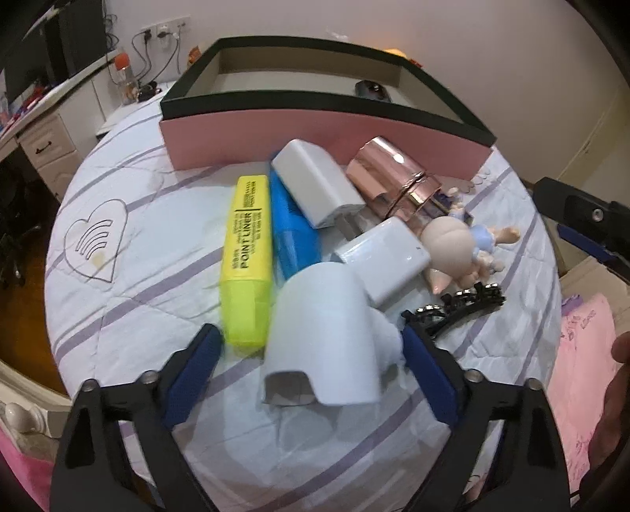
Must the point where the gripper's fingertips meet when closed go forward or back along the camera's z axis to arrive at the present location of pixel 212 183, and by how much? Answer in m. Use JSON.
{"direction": "forward", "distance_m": 0.022}

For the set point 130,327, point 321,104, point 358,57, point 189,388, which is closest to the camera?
point 189,388

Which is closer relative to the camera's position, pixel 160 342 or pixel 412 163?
pixel 160 342

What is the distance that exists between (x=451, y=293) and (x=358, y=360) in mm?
99

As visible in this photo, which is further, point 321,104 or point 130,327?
point 321,104

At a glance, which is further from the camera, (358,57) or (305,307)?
(358,57)

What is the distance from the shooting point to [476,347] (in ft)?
0.390

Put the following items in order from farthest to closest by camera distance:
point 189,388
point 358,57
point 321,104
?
point 358,57 → point 321,104 → point 189,388

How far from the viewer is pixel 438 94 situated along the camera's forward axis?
21.8 cm

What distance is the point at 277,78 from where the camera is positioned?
249mm

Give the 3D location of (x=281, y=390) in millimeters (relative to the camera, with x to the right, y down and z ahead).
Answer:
(-13, 60, 99)

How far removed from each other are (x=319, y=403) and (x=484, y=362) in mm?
108

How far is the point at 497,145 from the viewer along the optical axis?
1300 mm

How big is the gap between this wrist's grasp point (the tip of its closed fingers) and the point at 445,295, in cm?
8.4

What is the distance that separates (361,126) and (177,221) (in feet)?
0.455

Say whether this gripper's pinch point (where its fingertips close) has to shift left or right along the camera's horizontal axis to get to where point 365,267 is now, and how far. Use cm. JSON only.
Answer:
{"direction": "right", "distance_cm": 2.8}

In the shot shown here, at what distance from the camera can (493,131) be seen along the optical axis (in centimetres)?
119.1

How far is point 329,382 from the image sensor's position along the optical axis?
6.8 centimetres

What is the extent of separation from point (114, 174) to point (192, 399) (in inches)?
7.39

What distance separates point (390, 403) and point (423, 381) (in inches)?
1.17

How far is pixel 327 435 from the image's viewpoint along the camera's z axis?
9.1 cm

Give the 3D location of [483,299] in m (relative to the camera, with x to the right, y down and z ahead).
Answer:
(0.114, 0.026, 0.128)

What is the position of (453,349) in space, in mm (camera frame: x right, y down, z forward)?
(85, 53, 118)

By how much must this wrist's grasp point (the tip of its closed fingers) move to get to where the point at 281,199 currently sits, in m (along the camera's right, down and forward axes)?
(-0.016, -0.069, 0.006)

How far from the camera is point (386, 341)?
9.6 centimetres

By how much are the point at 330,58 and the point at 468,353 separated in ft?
1.269

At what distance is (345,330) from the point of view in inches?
3.12
